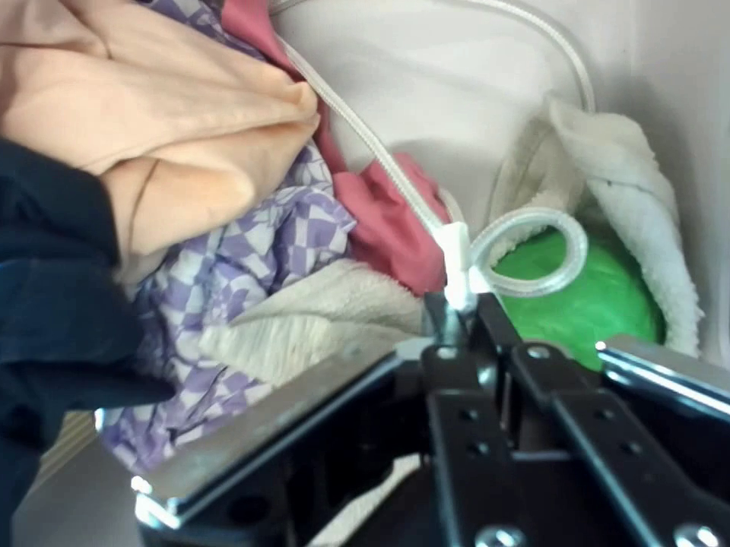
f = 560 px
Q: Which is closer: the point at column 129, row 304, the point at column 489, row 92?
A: The point at column 129, row 304
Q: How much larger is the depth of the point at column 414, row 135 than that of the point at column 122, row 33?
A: ~8.5 centimeters
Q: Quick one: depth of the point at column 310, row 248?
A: ~24.8 centimeters
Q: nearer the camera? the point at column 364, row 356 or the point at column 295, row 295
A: The point at column 364, row 356
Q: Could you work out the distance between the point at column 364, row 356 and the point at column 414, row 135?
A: ~20.8 centimeters
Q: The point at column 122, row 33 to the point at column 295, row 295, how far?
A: ~12.5 centimeters
